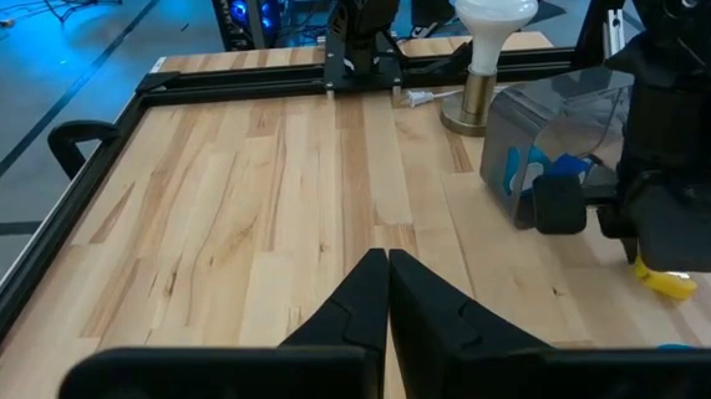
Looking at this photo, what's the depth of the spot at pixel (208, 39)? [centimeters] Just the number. 296.2
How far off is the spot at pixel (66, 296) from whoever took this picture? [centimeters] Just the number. 40.6
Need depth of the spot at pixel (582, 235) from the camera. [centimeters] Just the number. 42.9
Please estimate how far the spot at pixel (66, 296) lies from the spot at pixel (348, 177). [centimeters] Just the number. 33.2
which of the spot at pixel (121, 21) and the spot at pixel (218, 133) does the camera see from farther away spot at pixel (121, 21)
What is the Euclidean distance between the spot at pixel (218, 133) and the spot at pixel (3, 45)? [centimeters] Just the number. 377.1
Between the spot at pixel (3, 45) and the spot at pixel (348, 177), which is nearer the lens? spot at pixel (348, 177)
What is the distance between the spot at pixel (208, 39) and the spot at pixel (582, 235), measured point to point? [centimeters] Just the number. 311.8
